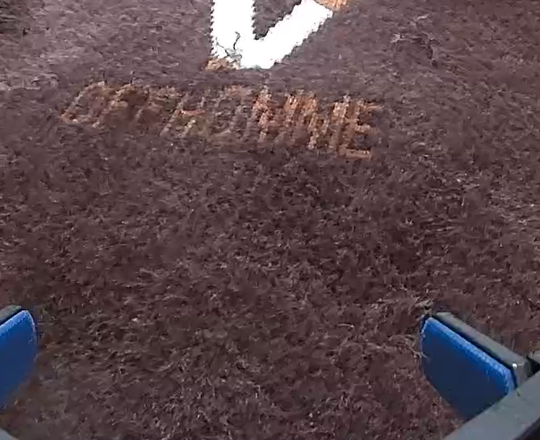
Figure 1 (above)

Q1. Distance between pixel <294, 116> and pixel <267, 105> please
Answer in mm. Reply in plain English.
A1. The real-world distance between pixel <294, 116> and pixel <267, 105> is approximately 14 mm.

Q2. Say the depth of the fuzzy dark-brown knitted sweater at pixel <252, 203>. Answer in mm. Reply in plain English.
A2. The camera is separated from the fuzzy dark-brown knitted sweater at pixel <252, 203> by 218 mm.

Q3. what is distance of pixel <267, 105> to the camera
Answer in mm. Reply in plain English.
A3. Pixel <267, 105> sits 251 mm from the camera.

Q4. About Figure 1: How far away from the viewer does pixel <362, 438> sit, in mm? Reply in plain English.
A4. The distance between the lens and pixel <362, 438> is 158 mm.

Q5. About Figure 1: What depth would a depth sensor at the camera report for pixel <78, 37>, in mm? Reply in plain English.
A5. Measured from the camera, pixel <78, 37> is 319 mm away.

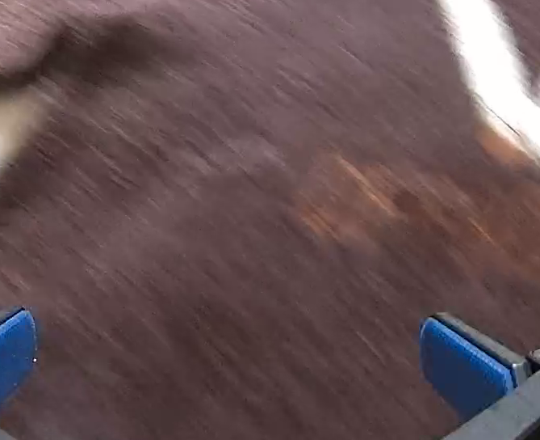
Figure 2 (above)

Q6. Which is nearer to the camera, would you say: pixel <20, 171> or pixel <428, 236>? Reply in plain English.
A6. Of the two, pixel <20, 171> and pixel <428, 236>, the one nearest the camera is pixel <428, 236>.

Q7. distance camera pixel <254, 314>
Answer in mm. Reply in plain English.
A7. Measured from the camera, pixel <254, 314> is 187 mm away.

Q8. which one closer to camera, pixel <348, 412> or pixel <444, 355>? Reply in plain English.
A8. Of pixel <348, 412> and pixel <444, 355>, the shallower in depth is pixel <444, 355>.

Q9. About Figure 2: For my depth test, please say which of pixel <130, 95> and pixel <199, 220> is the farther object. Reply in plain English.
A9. Ranking pixel <130, 95> and pixel <199, 220> by depth, the farther comes out as pixel <130, 95>.

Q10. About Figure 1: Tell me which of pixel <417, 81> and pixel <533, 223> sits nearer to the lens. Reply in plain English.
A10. Weighing pixel <417, 81> against pixel <533, 223> for camera distance, the nearer is pixel <533, 223>.

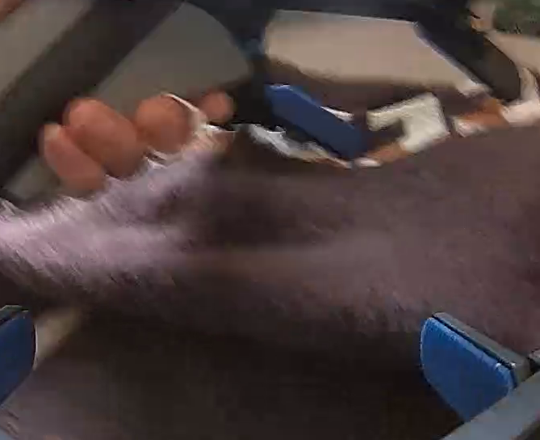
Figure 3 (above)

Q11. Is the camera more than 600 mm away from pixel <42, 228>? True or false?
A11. false

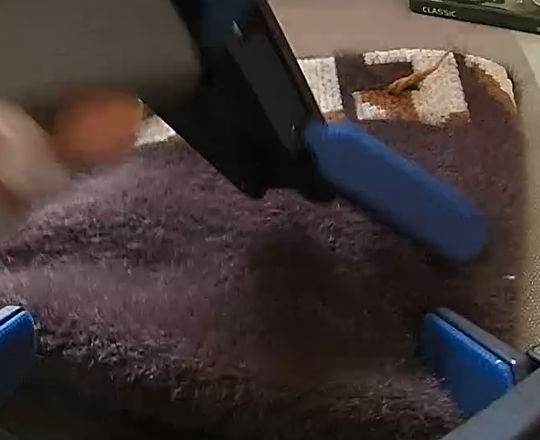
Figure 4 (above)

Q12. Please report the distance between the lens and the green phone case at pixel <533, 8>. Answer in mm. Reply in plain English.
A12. By my estimate, the green phone case at pixel <533, 8> is 317 mm from the camera.

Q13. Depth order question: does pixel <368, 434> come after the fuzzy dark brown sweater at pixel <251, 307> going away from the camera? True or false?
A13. false

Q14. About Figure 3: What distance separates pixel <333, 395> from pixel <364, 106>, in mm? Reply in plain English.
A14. The distance separating pixel <333, 395> and pixel <364, 106> is roughly 163 mm.

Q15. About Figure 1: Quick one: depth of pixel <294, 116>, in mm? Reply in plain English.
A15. The camera sees pixel <294, 116> at a depth of 245 mm.

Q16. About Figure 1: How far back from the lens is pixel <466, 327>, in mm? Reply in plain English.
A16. Pixel <466, 327> is at a depth of 115 mm.

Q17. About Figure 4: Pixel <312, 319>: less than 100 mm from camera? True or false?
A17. false

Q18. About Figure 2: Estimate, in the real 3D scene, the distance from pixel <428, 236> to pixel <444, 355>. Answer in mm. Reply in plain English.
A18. The distance of pixel <428, 236> from pixel <444, 355> is about 82 mm.

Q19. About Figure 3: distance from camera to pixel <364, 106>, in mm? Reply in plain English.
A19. The photo places pixel <364, 106> at a depth of 296 mm.

